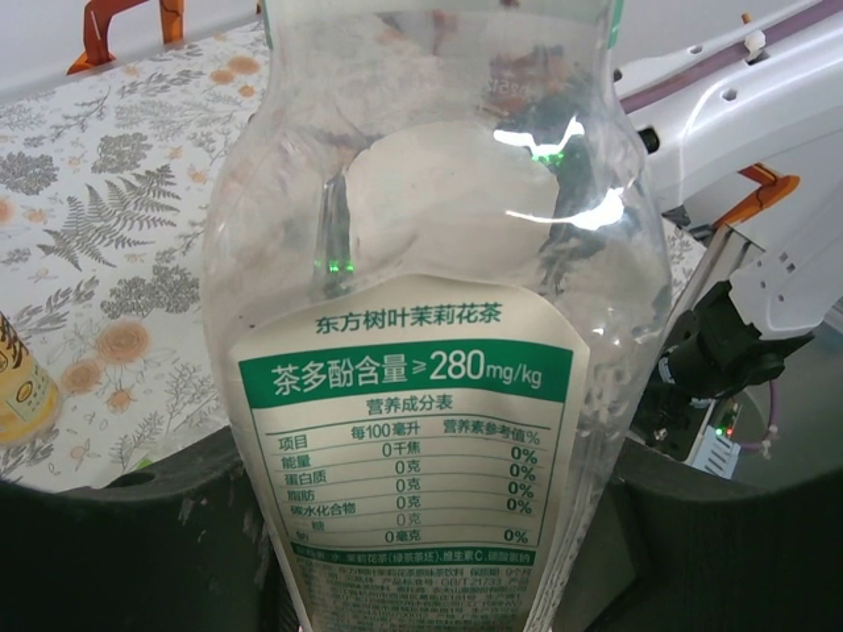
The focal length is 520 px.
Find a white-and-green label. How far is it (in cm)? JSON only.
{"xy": [411, 404], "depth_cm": 6.8}
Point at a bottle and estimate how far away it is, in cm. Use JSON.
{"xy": [437, 289], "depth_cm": 6.1}
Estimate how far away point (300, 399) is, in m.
0.066
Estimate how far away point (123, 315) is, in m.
0.459
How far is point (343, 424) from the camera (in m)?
0.069
